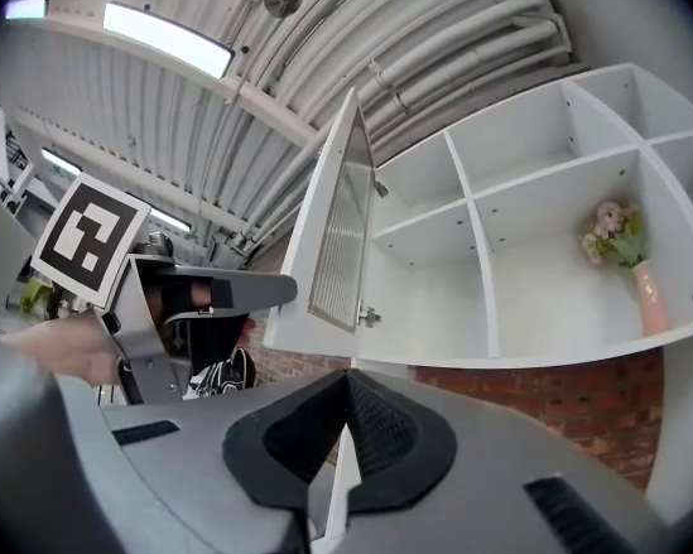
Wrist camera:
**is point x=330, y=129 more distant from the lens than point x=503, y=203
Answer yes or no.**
Yes

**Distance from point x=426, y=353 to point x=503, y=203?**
44.5 cm

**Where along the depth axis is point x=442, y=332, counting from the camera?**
51.3 cm

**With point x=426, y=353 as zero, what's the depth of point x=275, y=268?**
150.6 cm

